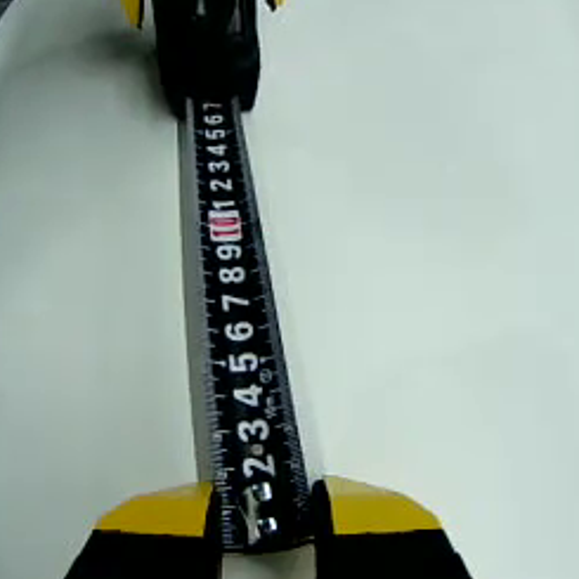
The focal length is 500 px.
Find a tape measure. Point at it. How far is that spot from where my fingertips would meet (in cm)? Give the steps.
Where the fingertips would meet: at (268, 481), depth ≈ 12.5 cm
Tape measure: at (237, 336), depth ≈ 14.5 cm
Ahead = object depth − fingertip depth = 14.5 − 12.5 = 2.0 cm
Right of the fingertips ≈ -0.9 cm
Down from the fingertips ≈ -3.7 cm
Total distance = √(ahead² + right² + down²) = √(2.0² + (-0.9)² + (-3.7)²) = 4.3 cm
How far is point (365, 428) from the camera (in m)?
0.136
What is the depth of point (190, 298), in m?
0.159
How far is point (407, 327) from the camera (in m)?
0.156
